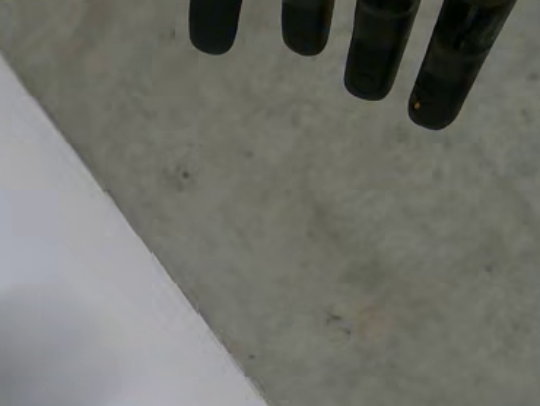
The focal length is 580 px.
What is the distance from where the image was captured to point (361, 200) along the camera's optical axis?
0.55 meters

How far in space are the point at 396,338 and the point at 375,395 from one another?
0.200 feet

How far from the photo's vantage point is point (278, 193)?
1.837ft

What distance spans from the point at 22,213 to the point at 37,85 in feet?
0.66

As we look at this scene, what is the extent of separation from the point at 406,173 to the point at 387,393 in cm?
21.1

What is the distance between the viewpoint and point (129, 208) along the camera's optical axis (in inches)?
22.84

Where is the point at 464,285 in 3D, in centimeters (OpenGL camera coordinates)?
(17.5, -7.6, -54.2)

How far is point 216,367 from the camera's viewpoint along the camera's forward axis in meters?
0.54

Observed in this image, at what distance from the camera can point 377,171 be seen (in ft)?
1.79

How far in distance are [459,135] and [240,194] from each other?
202mm

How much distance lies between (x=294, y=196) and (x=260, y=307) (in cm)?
11.5

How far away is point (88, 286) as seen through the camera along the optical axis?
0.45m

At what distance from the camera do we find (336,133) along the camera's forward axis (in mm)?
548

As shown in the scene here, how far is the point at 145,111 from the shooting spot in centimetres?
57.2

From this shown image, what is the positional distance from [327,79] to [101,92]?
0.733 feet

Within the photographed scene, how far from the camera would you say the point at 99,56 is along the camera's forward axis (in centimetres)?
57.4

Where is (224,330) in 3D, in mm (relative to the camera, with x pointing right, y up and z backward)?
(-47, -130, -576)

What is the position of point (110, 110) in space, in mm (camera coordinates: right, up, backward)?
(-162, 94, -577)
